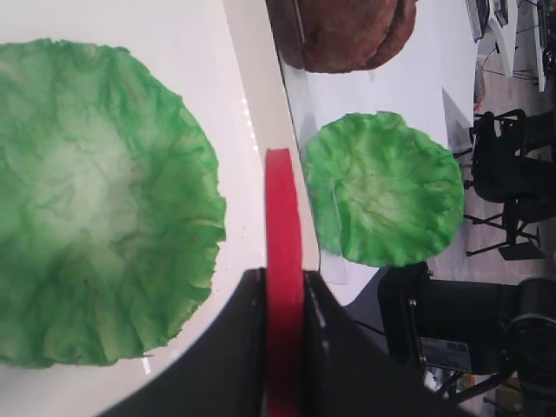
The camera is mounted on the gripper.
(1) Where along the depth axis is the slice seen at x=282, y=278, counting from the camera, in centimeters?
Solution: 9.5 centimeters or so.
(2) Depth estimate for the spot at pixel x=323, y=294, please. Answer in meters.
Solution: Approximately 0.099 meters.
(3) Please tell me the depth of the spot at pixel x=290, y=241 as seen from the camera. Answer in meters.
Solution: I'd estimate 0.097 meters.
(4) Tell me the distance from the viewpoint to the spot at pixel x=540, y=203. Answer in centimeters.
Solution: It's about 239.7 centimeters away.
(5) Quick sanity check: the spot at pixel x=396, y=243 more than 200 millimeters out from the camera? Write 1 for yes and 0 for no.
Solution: 1
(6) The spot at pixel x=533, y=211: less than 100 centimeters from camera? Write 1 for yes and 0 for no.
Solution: 0
